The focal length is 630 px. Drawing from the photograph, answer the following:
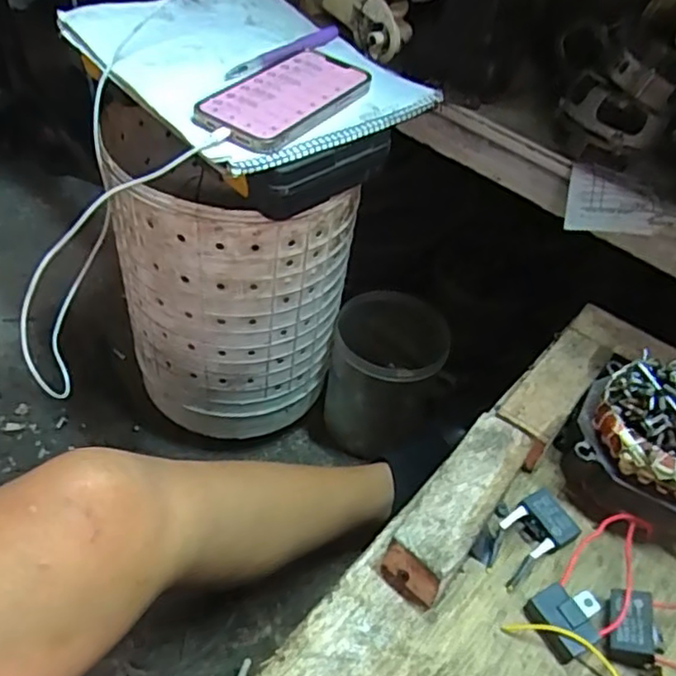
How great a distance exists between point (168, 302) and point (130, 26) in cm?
26.0

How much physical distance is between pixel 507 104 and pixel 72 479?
1.680 ft

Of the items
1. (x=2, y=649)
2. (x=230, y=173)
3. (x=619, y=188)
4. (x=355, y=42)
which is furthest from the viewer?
(x=355, y=42)

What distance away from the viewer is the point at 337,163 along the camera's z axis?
1.713 ft

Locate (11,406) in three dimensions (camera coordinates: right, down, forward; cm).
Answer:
(-41.6, 8.7, 80.4)

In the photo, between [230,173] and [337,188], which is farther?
[337,188]

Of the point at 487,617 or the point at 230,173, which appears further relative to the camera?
the point at 230,173

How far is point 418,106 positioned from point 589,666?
44.2cm

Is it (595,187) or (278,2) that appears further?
(278,2)

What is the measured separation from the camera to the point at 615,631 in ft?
1.175

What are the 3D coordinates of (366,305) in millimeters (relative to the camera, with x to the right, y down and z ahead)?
(36, -41, 790)

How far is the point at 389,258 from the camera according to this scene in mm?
819

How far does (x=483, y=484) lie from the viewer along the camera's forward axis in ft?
1.291

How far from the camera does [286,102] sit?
1.698 ft

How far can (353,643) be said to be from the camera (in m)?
0.354

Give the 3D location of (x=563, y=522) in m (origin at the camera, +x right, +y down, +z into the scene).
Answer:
(0.144, 0.118, 0.405)

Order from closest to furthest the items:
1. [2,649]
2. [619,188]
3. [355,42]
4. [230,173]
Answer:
[2,649] → [230,173] → [619,188] → [355,42]

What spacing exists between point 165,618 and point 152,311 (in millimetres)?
321

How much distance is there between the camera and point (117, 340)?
899mm

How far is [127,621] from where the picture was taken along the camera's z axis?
411 millimetres

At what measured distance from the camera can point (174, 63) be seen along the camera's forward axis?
23.17 inches

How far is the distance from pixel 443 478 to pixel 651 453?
0.414 feet

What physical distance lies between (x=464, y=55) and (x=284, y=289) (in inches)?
11.41
